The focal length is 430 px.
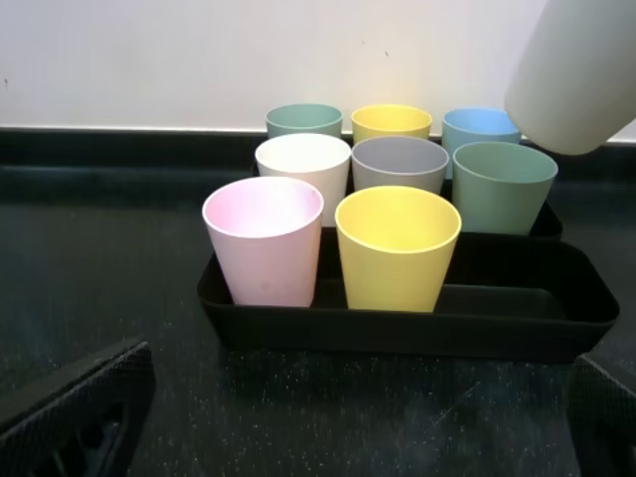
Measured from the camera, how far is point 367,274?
0.888 feet

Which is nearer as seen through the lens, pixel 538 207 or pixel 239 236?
pixel 239 236

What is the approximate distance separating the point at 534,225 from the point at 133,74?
0.503m

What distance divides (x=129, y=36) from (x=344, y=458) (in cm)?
53.0

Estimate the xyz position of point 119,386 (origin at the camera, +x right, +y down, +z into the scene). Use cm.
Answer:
(-3.8, 2.9, 8.6)

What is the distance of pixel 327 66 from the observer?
1.741 feet

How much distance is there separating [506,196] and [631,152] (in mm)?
302

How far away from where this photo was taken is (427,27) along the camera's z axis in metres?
0.497

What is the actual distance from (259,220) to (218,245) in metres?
0.060

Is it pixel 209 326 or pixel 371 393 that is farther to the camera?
pixel 209 326

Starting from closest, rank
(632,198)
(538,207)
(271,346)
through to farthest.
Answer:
(271,346)
(538,207)
(632,198)

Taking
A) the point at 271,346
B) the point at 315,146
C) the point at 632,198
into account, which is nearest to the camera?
the point at 271,346

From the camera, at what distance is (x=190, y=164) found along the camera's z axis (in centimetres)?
58.0

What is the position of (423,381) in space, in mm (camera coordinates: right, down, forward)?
(68, 91, 274)

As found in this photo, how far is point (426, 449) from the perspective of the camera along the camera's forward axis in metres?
0.234

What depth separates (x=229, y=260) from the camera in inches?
11.33

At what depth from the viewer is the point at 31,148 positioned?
0.590 m

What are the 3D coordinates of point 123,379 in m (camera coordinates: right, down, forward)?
(-0.038, 0.028, 0.088)

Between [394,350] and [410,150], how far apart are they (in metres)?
0.201

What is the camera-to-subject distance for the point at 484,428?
0.801 feet

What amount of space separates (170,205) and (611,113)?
0.419 m

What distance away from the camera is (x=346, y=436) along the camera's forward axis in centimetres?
24.4

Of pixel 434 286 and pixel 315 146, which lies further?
pixel 315 146
